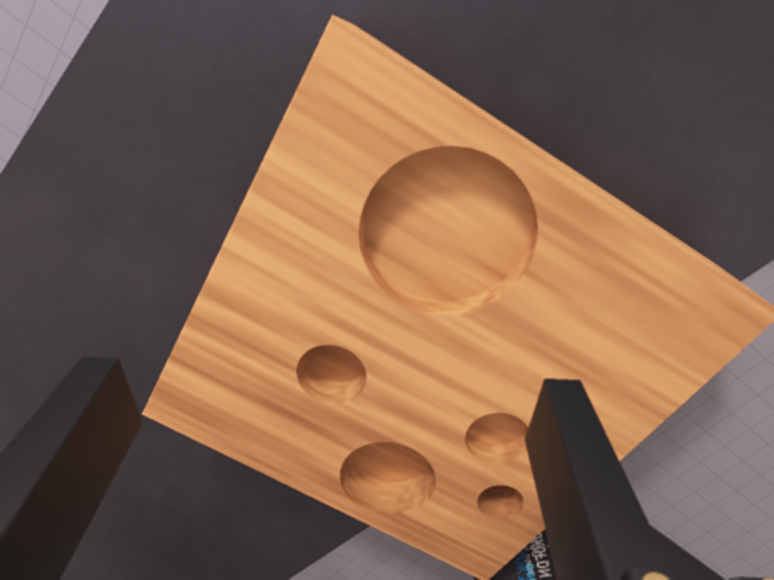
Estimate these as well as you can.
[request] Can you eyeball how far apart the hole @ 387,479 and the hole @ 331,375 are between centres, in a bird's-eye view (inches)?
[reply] 2
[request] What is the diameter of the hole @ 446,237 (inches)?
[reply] 2
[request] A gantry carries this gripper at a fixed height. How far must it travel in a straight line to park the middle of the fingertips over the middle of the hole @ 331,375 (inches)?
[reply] 1
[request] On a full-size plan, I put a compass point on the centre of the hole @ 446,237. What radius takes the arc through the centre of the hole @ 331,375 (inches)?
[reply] 2
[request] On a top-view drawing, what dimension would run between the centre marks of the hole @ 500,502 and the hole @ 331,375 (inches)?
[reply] 3
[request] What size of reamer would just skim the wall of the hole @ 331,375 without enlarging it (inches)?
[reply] 1
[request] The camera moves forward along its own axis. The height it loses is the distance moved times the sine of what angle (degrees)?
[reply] 65
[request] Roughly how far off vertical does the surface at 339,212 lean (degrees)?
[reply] 90
